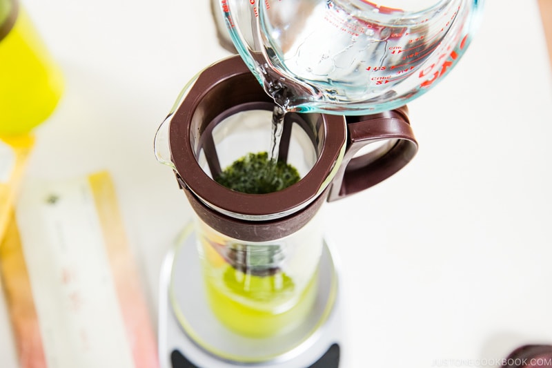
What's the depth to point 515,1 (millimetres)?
665
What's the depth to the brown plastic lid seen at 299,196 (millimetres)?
393
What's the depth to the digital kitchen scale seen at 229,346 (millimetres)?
544
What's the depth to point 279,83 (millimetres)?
425
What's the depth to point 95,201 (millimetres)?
582
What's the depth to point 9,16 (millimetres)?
505
